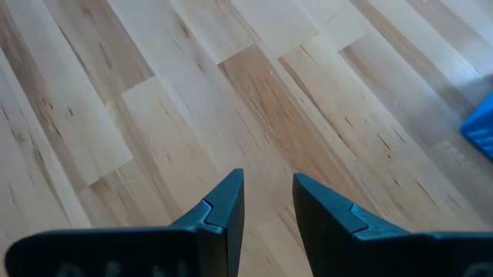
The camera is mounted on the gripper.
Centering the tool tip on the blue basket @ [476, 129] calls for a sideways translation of 14.9 cm to the right.
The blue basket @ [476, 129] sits 17.5 cm from the camera.
